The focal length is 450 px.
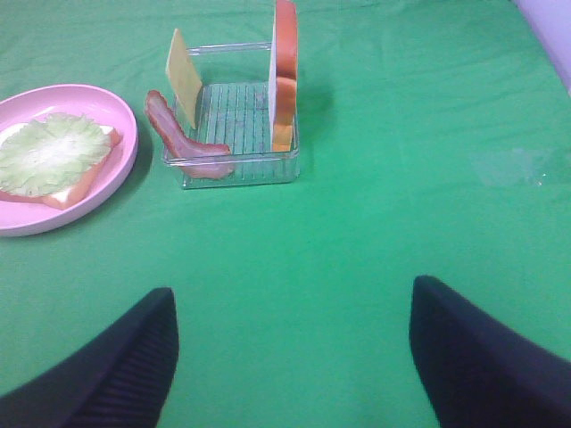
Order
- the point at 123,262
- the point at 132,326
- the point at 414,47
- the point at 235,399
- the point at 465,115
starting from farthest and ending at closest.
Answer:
1. the point at 414,47
2. the point at 465,115
3. the point at 123,262
4. the point at 235,399
5. the point at 132,326

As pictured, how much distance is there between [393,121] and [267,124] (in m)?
0.14

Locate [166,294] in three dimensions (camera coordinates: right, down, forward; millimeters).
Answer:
(-30, 24, 112)

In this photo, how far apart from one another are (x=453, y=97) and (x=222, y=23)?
0.35 m

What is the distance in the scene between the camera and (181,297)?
0.39 m

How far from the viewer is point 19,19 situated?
2.291 feet

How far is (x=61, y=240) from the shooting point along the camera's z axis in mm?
433

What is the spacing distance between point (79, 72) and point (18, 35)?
0.16 meters

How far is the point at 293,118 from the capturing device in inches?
17.52

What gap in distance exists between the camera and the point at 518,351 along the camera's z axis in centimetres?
8.0

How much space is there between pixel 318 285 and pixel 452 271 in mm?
117

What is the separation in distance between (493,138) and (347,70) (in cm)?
19.7

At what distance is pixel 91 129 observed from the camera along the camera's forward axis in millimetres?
492

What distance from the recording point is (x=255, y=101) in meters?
0.55

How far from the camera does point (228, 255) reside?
16.18 inches

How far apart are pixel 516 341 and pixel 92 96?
0.54 meters

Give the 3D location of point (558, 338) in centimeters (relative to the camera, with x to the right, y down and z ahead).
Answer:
(21.1, 10.8, 34.7)

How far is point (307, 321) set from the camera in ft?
1.21

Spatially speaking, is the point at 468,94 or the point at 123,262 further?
the point at 468,94

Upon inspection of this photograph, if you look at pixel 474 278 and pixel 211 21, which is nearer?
pixel 474 278

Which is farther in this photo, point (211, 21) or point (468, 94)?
point (211, 21)

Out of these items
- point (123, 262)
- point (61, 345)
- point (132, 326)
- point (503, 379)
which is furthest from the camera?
point (123, 262)

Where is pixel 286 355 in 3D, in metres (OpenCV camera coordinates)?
(0.001, 0.124, 0.351)
